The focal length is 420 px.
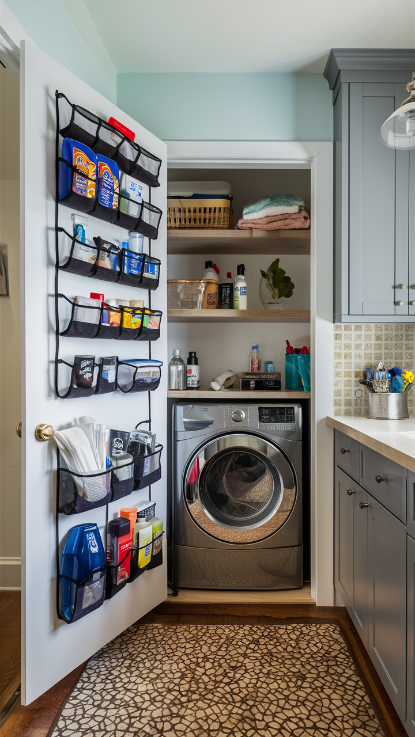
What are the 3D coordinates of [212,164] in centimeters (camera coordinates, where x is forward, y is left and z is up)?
(213, -3, 103)

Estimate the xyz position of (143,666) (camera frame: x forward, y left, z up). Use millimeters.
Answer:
(1629, 249, -1155)

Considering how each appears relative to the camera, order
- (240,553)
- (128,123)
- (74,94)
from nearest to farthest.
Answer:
(74,94) → (128,123) → (240,553)

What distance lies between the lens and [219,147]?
2059mm

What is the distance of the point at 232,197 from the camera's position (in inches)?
95.1

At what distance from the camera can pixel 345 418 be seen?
2.00 metres

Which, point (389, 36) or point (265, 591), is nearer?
point (389, 36)

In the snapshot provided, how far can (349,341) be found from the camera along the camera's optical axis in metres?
2.13

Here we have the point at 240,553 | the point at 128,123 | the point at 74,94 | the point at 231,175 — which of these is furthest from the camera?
the point at 231,175

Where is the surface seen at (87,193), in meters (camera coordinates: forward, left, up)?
(1.40, 0.40, 0.58)

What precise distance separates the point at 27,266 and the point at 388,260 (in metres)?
1.52

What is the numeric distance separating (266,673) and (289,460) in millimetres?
893

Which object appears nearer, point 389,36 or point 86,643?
point 86,643

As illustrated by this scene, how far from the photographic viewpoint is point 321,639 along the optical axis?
1788 millimetres

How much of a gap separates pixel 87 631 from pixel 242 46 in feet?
8.19

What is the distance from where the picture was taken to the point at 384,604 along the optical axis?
1.35m

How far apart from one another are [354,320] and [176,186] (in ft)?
3.91

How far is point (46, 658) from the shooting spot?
1.36 m

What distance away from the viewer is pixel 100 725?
137 cm

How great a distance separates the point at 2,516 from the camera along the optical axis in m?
2.12

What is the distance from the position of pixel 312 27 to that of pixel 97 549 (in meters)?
2.23

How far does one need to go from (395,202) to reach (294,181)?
0.88 m

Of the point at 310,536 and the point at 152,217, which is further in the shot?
the point at 310,536
